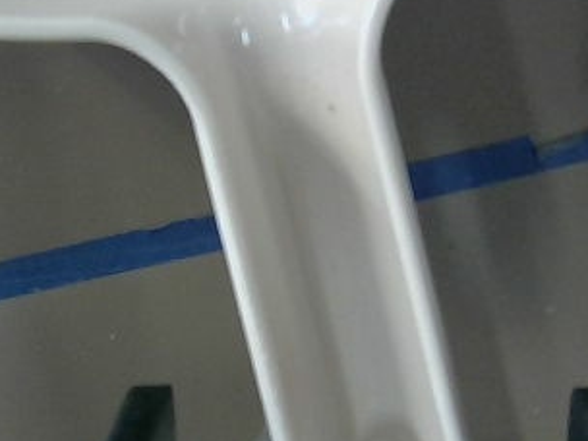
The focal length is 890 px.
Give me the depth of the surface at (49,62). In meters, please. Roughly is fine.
0.20

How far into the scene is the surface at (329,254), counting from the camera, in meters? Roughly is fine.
0.15

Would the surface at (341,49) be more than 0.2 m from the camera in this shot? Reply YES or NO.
NO

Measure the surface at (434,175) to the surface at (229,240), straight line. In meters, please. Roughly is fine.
0.08

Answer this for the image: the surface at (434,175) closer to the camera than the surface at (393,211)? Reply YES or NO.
NO

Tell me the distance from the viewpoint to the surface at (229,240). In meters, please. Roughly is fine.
0.14

